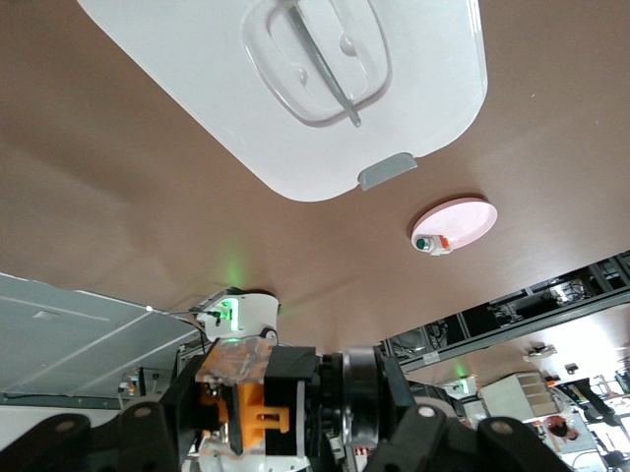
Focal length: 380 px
point column 344, row 71 depth from viewpoint: 310 millimeters.
point column 55, row 61 distance from viewpoint: 410 millimeters.
point column 383, row 393 distance from lens: 133 millimeters.
point column 157, row 262/point column 603, row 77 farther from lens: Point column 157, row 262.
